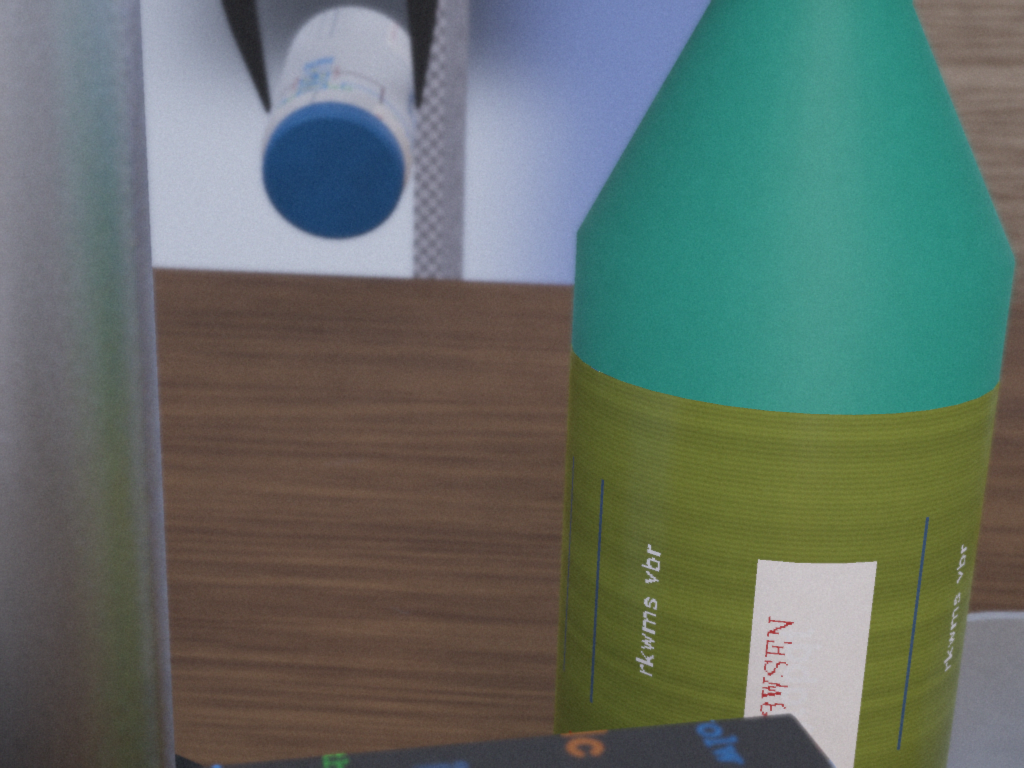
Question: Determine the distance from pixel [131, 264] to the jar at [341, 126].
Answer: 44.6 centimeters

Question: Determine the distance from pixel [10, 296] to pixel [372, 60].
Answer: 51.4 centimeters

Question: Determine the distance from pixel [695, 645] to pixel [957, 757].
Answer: 11.2 centimeters

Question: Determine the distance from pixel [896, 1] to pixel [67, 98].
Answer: 10.1 centimeters

